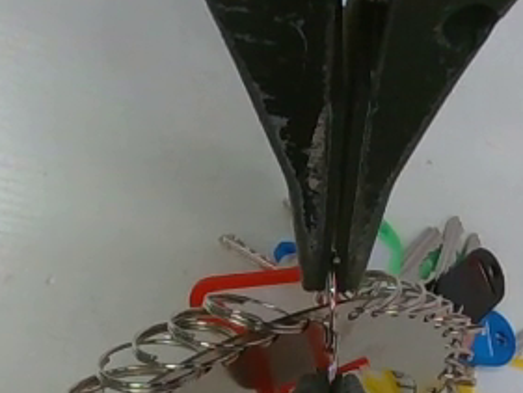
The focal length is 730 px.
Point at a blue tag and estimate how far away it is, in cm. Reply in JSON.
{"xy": [496, 339], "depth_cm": 26.9}
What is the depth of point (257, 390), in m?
0.16
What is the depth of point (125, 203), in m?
0.22
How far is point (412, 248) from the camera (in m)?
0.26
